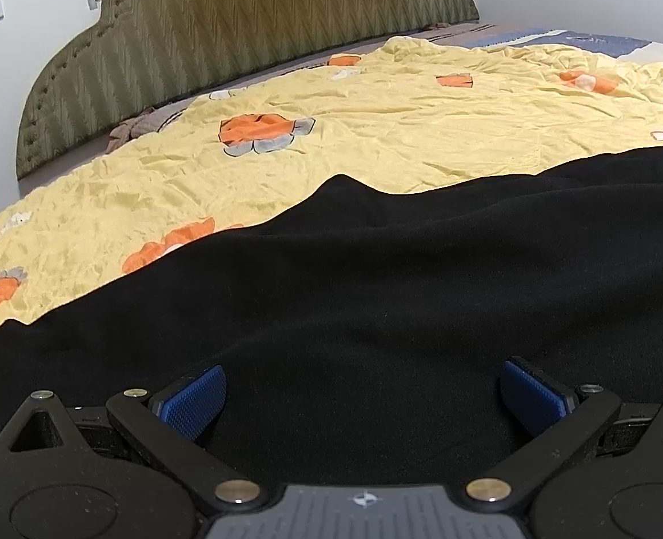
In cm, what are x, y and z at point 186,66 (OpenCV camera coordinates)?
(-46.8, -63.2, 118.8)

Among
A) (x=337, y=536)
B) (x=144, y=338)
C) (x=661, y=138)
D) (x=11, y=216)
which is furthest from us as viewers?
(x=11, y=216)

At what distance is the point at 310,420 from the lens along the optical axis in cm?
14.3

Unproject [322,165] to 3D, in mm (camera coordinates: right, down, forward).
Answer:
(-8, -85, 346)

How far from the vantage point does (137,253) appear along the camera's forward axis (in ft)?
0.949

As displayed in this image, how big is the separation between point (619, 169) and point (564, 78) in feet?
1.265

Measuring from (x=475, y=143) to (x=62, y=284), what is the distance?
34.9 centimetres

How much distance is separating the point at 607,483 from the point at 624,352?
98mm

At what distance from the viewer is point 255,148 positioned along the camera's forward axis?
415 mm

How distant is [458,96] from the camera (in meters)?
0.446

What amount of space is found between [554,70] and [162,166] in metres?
0.571

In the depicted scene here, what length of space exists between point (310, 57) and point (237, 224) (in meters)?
1.358

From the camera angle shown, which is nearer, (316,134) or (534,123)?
(534,123)

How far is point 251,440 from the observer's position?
0.139 m

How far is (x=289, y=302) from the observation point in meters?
0.194

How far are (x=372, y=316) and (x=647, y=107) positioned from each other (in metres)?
0.431

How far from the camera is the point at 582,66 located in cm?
56.8

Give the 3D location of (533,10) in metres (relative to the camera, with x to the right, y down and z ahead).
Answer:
(0.997, -1.316, 1.699)

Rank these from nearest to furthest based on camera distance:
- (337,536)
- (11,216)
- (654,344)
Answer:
(337,536) < (654,344) < (11,216)

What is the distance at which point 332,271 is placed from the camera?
197mm

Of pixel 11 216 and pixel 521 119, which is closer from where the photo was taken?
pixel 521 119

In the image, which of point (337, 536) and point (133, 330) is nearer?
point (337, 536)

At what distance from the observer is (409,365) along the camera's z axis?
0.151m
